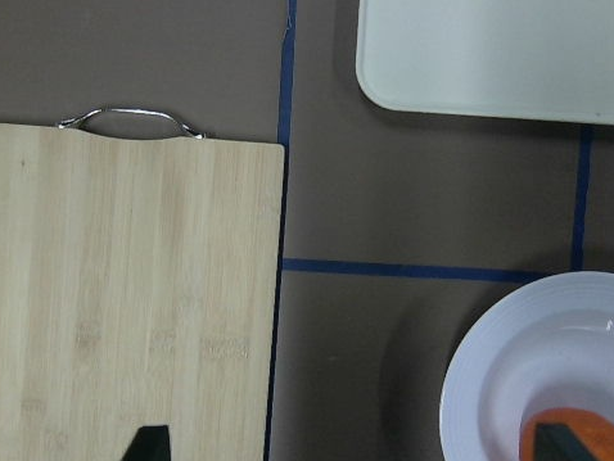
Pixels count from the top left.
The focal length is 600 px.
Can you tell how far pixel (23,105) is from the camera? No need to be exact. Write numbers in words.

forty-six centimetres

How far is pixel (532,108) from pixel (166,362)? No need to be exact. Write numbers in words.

thirty-five centimetres

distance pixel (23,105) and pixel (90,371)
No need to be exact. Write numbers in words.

twenty-one centimetres

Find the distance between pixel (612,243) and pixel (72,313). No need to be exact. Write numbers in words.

forty-three centimetres

